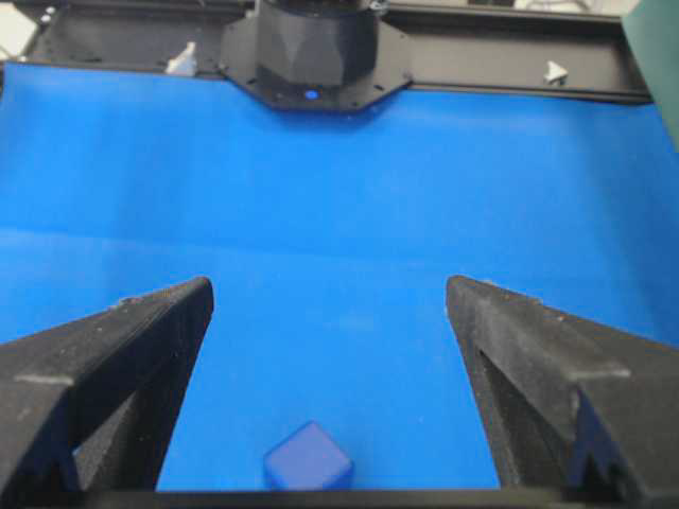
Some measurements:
How far away does the block seen at <308, 460> sit from the point where this was shot (millimetres)? 392 millimetres
How far away does the surface at <180, 187> sit from the point where this was shot (millimetres)? 595 millimetres
How far away does the surface at <375, 240> sit from the point where this was shot (millimetres)? 572 millimetres
How far away does the surface at <338, 431> sit from the point where this was shot (millimetres)? 457 millimetres
How far away does the surface at <659, 242> sit from the point where this was shot (millimetres)? 590 millimetres
How far away does the surface at <250, 459> sit from the point where this was shot (millimetres)? 438 millimetres
Estimate how far from the lens the surface at <301, 204> is. Use millimetres. 594 millimetres
How far is the block seen at <308, 460> located from the surface at <338, 431> (millimetres)? 67 millimetres
